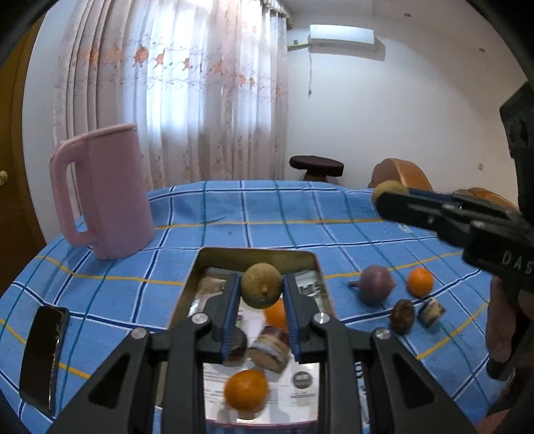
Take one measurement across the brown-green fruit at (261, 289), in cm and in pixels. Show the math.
Real size ≈ 2.8 cm
Edges: (261, 262), (261, 309)
Size in pixels = 309 - 262 = 47 px
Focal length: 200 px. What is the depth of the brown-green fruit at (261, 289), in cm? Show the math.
Distance from the camera = focal length * real size / size in pixels = 200 * 2.8 / 47 = 11.9 cm
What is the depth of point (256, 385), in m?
0.121
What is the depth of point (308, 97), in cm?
214.1
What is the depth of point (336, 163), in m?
2.063
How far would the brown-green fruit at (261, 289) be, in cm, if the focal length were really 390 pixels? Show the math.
Distance from the camera = focal length * real size / size in pixels = 390 * 2.8 / 47 = 23.2 cm
